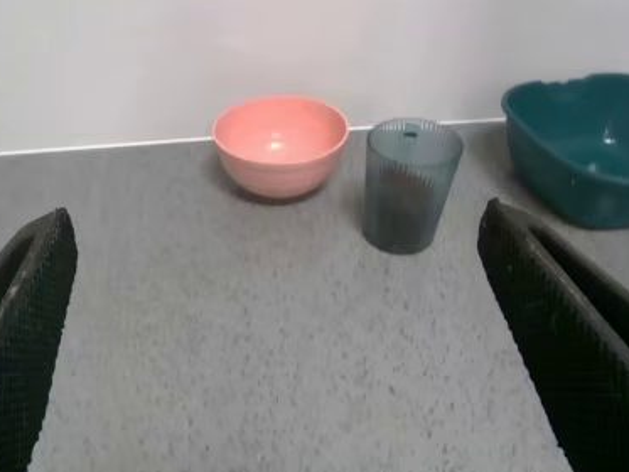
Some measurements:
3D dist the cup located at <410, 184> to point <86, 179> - 38.3 cm
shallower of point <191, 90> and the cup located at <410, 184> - The cup located at <410, 184>
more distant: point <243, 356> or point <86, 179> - Point <86, 179>
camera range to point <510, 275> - 11.4 cm
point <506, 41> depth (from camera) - 70.7 cm
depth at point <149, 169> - 65.5 cm
